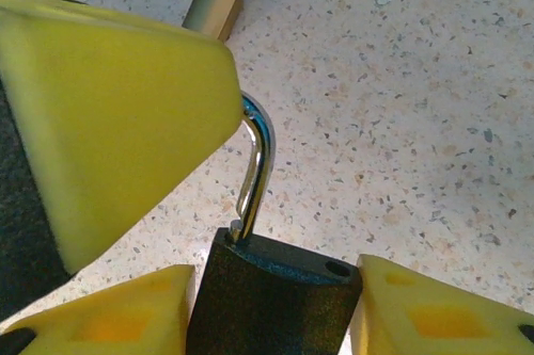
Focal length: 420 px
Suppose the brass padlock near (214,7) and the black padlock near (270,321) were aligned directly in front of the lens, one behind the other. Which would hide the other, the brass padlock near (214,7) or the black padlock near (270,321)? the black padlock
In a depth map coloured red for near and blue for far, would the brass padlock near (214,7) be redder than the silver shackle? no
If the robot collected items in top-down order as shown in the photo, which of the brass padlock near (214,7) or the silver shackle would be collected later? the silver shackle
